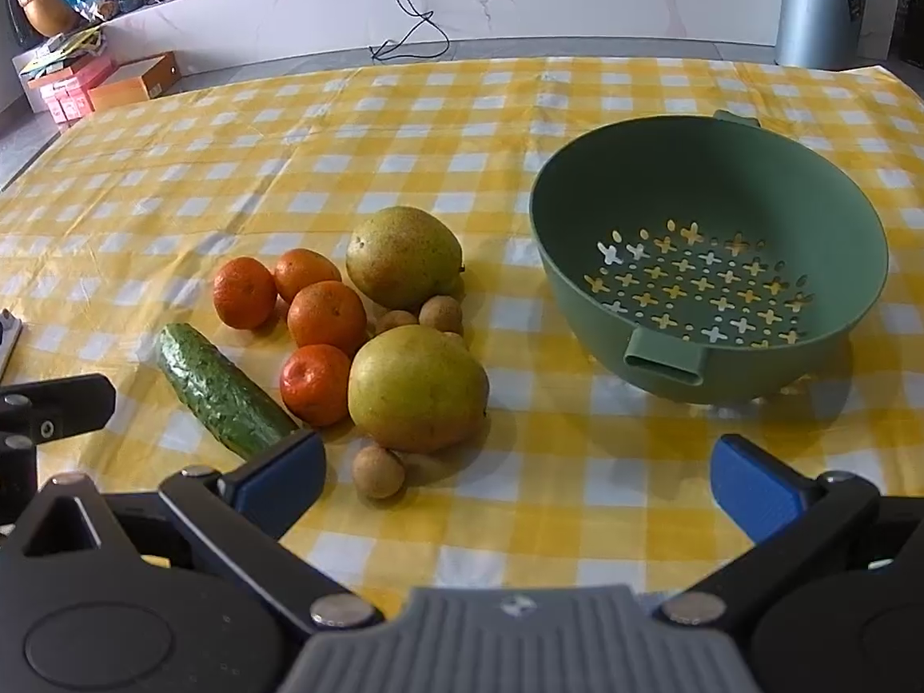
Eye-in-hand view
The brown fruit at pixel <376, 472>: how wide, in centimeters? Answer in a sentence. A gripper closing on the brown fruit at pixel <376, 472> needs an opening of about 2.7 cm.
How far back from the lens is the green colander at pixel <713, 259>, in centimeters? Answer in a sentence. Relative to the camera, the green colander at pixel <713, 259> sits at a depth of 38.8 cm.
which is nearer, the orange at pixel <242, 284> or the brown fruit at pixel <376, 472>
Answer in a sentence. Of the two, the orange at pixel <242, 284> and the brown fruit at pixel <376, 472>, the one nearest the camera is the brown fruit.
